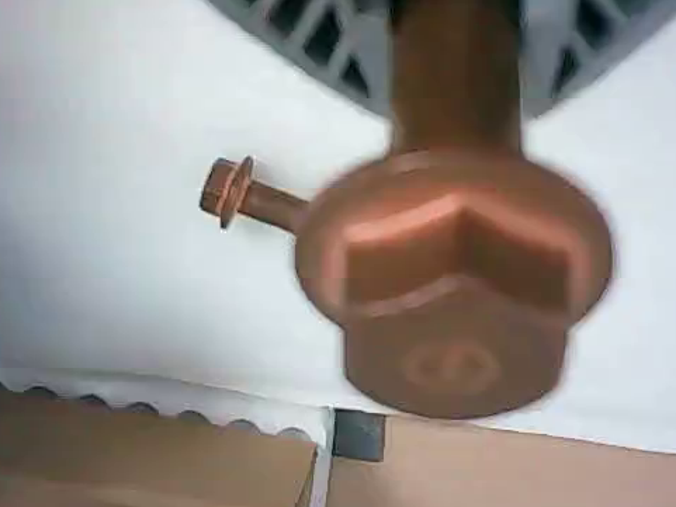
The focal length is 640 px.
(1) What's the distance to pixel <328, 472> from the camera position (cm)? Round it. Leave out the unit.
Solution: 32
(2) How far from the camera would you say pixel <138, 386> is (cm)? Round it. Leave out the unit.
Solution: 31
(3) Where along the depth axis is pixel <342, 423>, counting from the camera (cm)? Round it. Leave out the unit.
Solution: 33
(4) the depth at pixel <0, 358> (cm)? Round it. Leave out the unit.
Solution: 30
